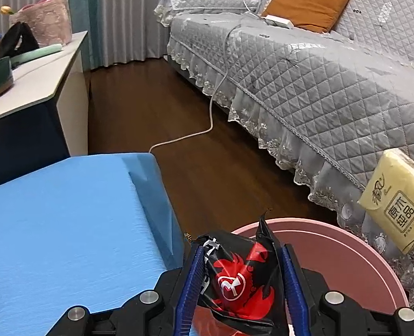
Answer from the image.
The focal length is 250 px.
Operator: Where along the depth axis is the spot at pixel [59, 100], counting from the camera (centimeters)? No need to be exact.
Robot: It's roughly 31 centimeters from the lens.
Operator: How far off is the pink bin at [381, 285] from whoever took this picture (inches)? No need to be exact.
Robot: It's about 9 inches away.
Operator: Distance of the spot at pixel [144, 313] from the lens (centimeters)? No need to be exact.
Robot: About 7 centimeters from the camera.
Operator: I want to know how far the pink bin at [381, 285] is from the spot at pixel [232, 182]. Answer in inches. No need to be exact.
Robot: Straight line: 23 inches.
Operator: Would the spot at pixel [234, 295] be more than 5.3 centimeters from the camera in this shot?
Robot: Yes.
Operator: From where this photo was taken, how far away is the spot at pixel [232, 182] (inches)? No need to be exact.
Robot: 30 inches from the camera.
